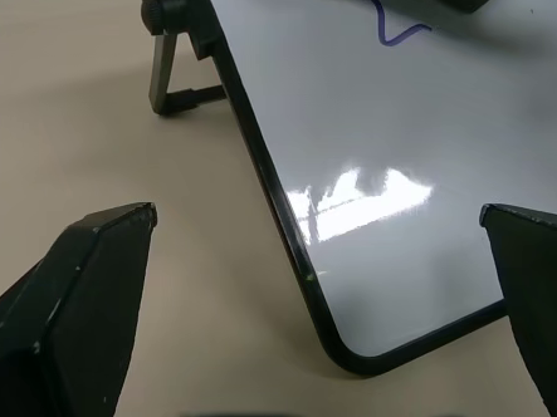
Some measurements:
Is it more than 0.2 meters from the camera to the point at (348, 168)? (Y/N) N
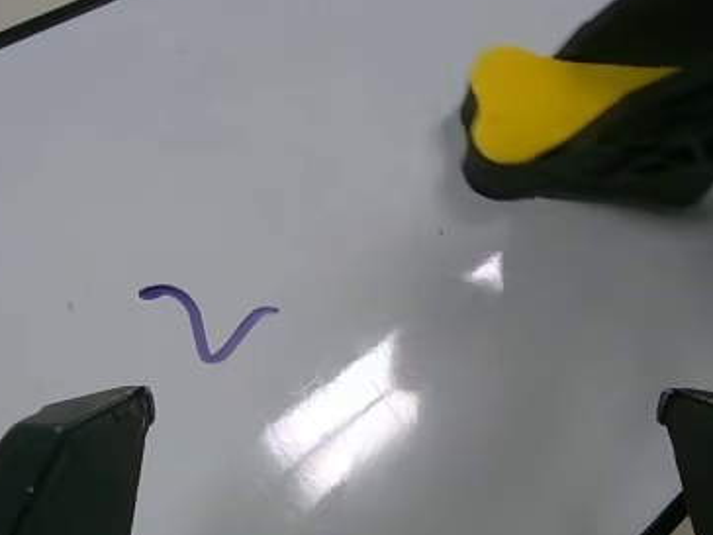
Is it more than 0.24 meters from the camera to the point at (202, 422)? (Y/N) N
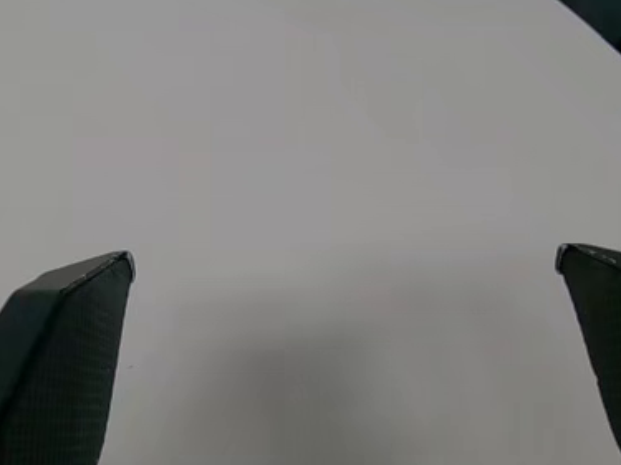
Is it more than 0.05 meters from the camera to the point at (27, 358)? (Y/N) Y
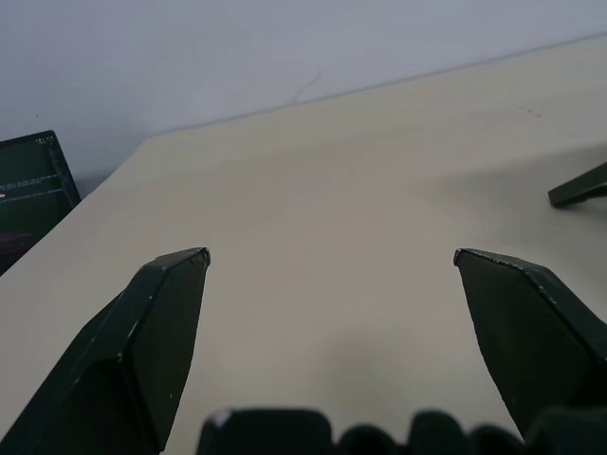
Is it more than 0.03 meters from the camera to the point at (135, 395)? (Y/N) Y
